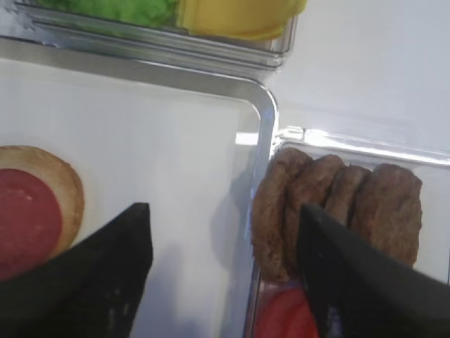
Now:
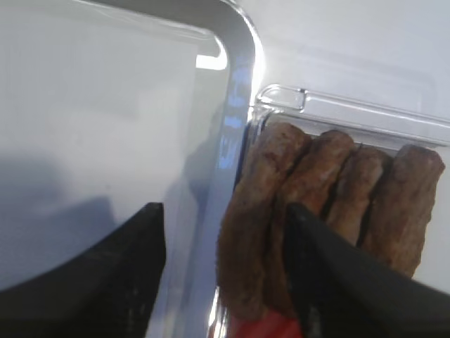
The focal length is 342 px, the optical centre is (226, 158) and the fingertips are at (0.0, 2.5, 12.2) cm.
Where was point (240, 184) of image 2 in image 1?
[263, 180]
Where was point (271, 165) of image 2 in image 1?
[282, 168]
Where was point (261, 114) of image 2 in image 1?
[278, 144]
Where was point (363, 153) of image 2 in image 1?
[349, 168]
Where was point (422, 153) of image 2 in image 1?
[392, 167]
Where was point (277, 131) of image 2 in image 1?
[286, 150]
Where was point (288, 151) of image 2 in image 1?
[293, 161]
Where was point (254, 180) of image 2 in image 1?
[270, 177]
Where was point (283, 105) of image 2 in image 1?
[292, 138]
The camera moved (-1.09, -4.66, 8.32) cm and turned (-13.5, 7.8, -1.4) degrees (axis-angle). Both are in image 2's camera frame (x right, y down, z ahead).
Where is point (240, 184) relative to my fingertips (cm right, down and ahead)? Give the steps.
In image 1: (263, 180)
Lens distortion: small
Corrected for the turn = (263, 180) rotated by (13.5, -7.8, 1.4) degrees = (217, 99)
Shift in y = 99 - 184 = -85 px
Pixels from centre = 99 - 158 = -59 px
Depth = (focal length × move down - pixels from centre × move ahead) / shift = (342 × (-4.66) - (-59) × 8.32) / (-85) = (-1593.72 - (-490.88)) / (-85) = -1102.84 / (-85) = 13.0 cm
Right of the camera = (x - centre x) × depth / focal length = (240 - 226) × 13.0 / 342 = 0.5 cm
Down from the camera = (y - centre y) × depth / focal length = (184 - 158) × 13.0 / 342 = 1.0 cm
Offset = (right, down, depth) - fingertips = (0.5, 1.0, 13.0) - (0.0, 2.5, 12.2) = (0.5, -1.5, 0.8) cm
Between the fingers? maybe
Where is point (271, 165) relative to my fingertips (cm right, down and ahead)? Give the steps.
In image 1: (282, 168)
Lens distortion: small
Corrected for the turn = (282, 168) rotated by (13.5, -7.8, 1.4) degrees = (236, 87)
Shift in y = 87 - 165 = -78 px
Pixels from centre = 87 - 158 = -71 px
Depth = (focal length × move down - pixels from centre × move ahead) / shift = (342 × (-4.66) - (-71) × 8.32) / (-78) = (-1593.72 - (-590.72)) / (-78) = -1003 / (-78) = 12.9 cm
Right of the camera = (x - centre x) × depth / focal length = (271 - 226) × 12.9 / 342 = 1.7 cm
Down from the camera = (y - centre y) × depth / focal length = (165 - 158) × 12.9 / 342 = 0.3 cm
Offset = (right, down, depth) - fingertips = (1.7, 0.3, 12.9) - (0.0, 2.5, 12.2) = (1.7, -2.2, 0.7) cm
Between the fingers? no
